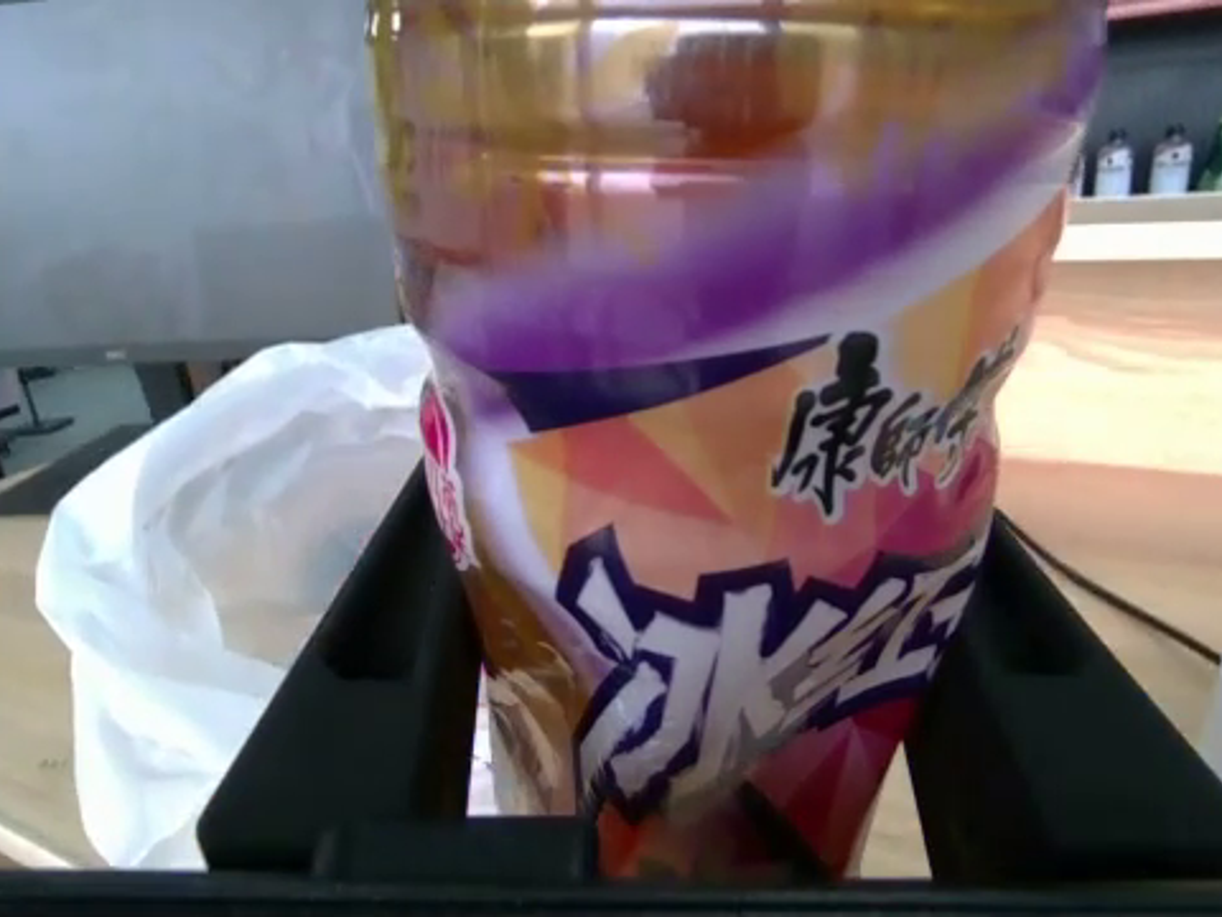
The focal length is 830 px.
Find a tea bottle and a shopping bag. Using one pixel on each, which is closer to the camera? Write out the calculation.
Tea bottle: at (734, 434), depth ≈ 6.4 cm
Shopping bag: at (250, 612), depth ≈ 43.3 cm
Comparison: 6.4 < 43.3
Closer: tea bottle
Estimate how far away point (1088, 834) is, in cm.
6.5
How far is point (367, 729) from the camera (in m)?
0.073
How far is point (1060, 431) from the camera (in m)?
0.569
